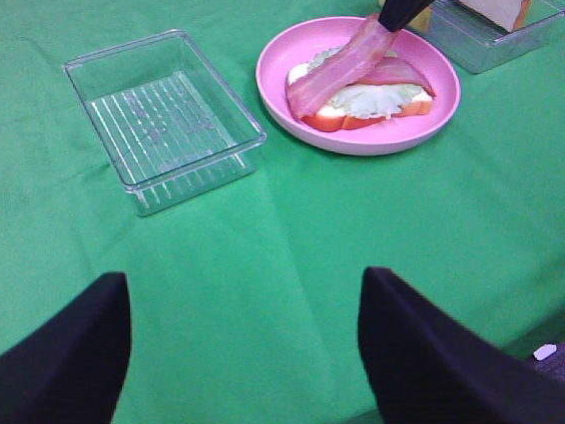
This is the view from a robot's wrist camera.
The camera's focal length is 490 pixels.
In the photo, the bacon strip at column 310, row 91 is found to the right of the gripper.
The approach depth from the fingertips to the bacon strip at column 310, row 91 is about 40.3 cm.
